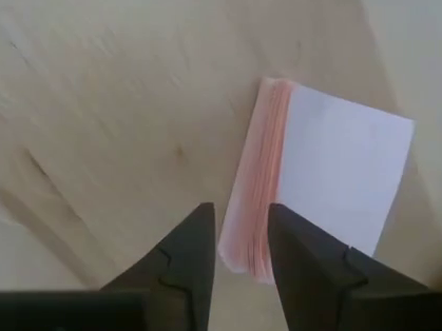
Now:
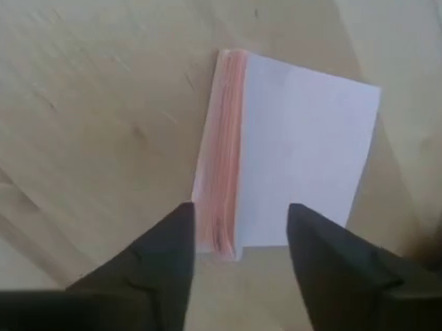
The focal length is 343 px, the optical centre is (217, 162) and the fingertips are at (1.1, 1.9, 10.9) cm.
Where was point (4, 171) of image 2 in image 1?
[54, 183]
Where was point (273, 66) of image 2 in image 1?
[314, 97]
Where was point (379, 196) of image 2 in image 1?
[409, 226]
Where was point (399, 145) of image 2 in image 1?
[430, 177]
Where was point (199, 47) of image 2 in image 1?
[244, 75]
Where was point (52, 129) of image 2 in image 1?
[101, 145]
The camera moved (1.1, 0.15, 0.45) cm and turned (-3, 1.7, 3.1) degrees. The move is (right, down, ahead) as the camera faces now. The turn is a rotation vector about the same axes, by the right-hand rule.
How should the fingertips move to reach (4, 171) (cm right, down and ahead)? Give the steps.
In image 1: (54, 183)
Lens distortion: small
With the camera's turn undone = (54, 183) rotated by (3, -1.7, -3.1) degrees = (43, 174)
Parallax in x = 43 − 4 = 39 px
Pixels from centre = 43 − 217 = -174 px
Depth = (focal length × move right − pixels from centre × move ahead) / parallax = (343 × 1.1 − (-174) × 0.45) / 39 = (377.3 − (-78.3)) / 39 = 455.6 / 39 = 11.7 cm
Right of the camera = (x − centre x) × depth / focal length = (4 − 217) × 11.7 / 343 = -7.3 cm
Down from the camera = (y − centre y) × depth / focal length = (171 − 162) × 11.7 / 343 = 0.3 cm
From the fingertips = (right, down, depth) − fingertips = (-7.3, 0.3, 11.7) − (1.1, 1.9, 10.9) = (-8.4, -1.6, 0.8) cm
Between the fingers? no
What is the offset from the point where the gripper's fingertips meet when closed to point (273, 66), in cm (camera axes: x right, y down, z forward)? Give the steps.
In image 1: (314, 97)
Lens distortion: small
With the camera's turn undone = (314, 97) rotated by (3, -1.7, -3.1) degrees = (300, 74)
Parallax in x = 300 − 273 = 27 px
Pixels from centre = 300 − 217 = 83 px
Depth = (focal length × move right − pixels from centre × move ahead) / parallax = (343 × 1.1 − 83 × 0.45) / 27 = (377.3 − 37.35) / 27 = 339.95 / 27 = 12.6 cm
Right of the camera = (x − centre x) × depth / focal length = (273 − 217) × 12.6 / 343 = 2.1 cm
Down from the camera = (y − centre y) × depth / focal length = (66 − 162) × 12.6 / 343 = -3.5 cm
From the fingertips = (right, down, depth) − fingertips = (2.1, -3.5, 12.6) − (1.1, 1.9, 10.9) = (1.0, -5.4, 1.7) cm
Between the fingers? no
